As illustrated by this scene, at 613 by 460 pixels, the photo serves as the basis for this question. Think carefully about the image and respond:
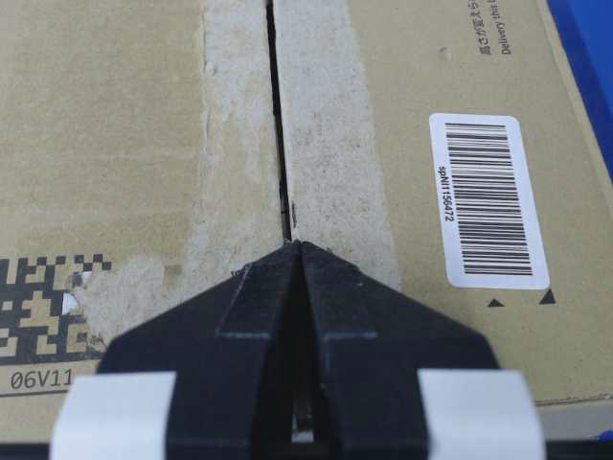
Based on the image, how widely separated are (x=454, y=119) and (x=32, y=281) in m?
0.12

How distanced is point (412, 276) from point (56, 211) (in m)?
0.09

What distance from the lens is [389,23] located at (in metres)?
0.19

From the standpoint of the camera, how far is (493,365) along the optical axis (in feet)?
0.28

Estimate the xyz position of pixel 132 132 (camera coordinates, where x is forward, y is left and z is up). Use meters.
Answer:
(0.171, 0.047, 0.029)

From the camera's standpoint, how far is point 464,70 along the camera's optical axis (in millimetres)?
187

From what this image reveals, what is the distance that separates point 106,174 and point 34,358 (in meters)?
0.05

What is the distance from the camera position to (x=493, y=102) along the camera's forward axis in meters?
0.18

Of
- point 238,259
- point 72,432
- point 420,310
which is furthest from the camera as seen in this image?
point 238,259

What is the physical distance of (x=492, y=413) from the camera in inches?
3.07

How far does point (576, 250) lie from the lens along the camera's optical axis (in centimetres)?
16.3

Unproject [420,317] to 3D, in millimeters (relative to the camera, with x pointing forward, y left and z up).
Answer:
(103, -20, -13)

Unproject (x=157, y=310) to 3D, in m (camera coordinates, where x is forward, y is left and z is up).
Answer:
(0.149, 0.035, -0.017)

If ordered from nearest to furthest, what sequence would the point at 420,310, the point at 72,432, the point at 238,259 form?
the point at 72,432, the point at 420,310, the point at 238,259

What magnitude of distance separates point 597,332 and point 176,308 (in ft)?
0.34

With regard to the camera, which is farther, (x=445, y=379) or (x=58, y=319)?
(x=58, y=319)

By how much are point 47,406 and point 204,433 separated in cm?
7.6

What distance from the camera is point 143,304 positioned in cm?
14.9

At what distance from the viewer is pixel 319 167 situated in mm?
168

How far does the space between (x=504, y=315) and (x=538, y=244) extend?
0.02 m

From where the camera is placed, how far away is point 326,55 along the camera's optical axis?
186mm

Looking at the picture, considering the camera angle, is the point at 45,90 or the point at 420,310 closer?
the point at 420,310
